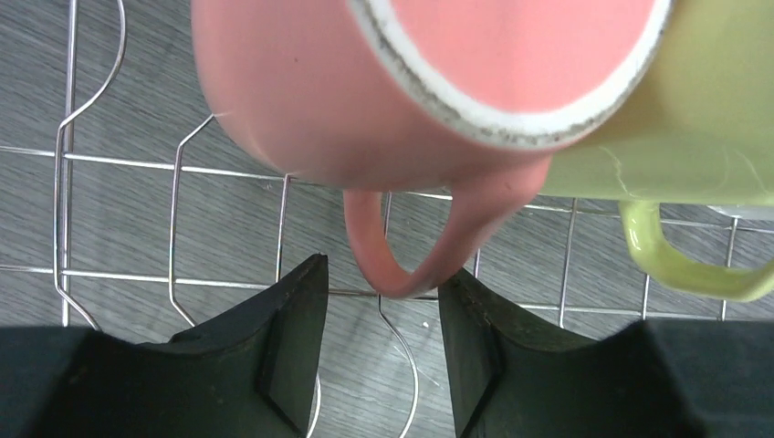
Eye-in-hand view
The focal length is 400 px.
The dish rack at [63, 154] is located 15.3 cm from the end effector's fingertips.
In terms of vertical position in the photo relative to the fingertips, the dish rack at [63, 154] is further up.
